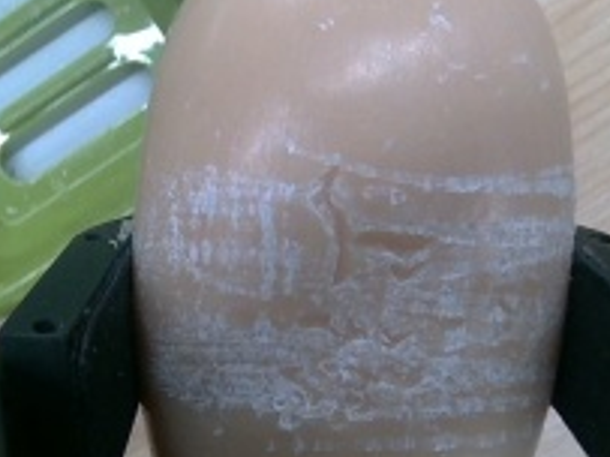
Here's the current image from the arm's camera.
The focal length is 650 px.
How far does the camera sit from the tan oval soap bar near (350, 121)?
A. 4.5 cm
B. 6.7 cm
Answer:
B. 6.7 cm
how far away is point (172, 202) from the tan oval soap bar near (350, 121)
A. 2.2 cm
B. 4.2 cm
Answer:
A. 2.2 cm
What's the depth to point (446, 383)?
A. 20.3 cm
B. 4.4 cm
C. 7.4 cm
D. 12.2 cm
Answer:
C. 7.4 cm
Would you say point (608, 217) or point (211, 64) is farther from the camera?
A. point (608, 217)
B. point (211, 64)
Answer:
A. point (608, 217)
Tell me the distance between point (211, 64) and point (587, 46).
A. 6.2 cm
B. 13.2 cm
Answer:
B. 13.2 cm
Could you figure out which of point (437, 275) and point (587, 46) is farther away?
A. point (587, 46)
B. point (437, 275)
Answer:
A. point (587, 46)
